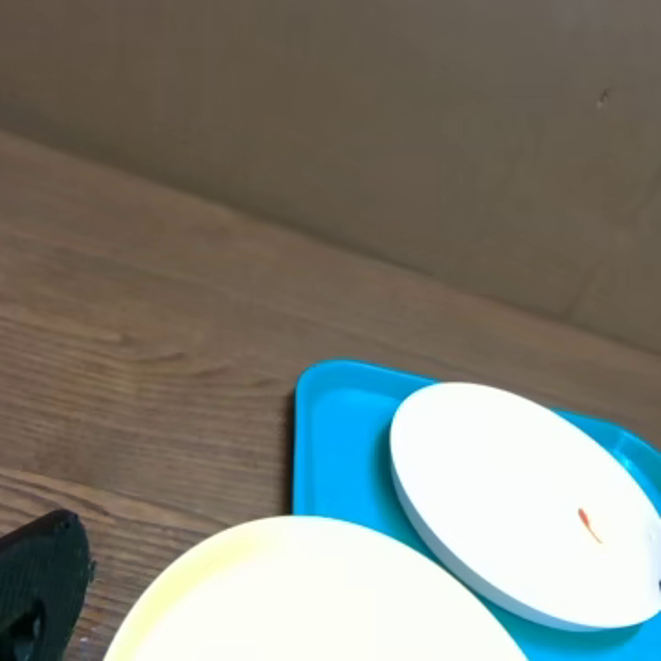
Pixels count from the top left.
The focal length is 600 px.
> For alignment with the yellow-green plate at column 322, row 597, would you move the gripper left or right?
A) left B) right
A)
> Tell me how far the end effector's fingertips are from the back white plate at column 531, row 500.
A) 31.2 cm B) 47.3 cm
A)
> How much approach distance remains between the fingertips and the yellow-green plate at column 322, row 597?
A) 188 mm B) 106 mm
B)
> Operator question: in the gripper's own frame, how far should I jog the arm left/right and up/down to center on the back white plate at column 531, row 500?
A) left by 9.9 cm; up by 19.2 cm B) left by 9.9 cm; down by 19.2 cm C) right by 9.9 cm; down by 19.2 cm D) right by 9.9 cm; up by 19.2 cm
C)
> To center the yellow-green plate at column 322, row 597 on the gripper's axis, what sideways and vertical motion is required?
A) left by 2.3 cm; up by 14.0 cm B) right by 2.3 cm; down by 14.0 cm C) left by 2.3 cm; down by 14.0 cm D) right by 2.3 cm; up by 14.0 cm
C)
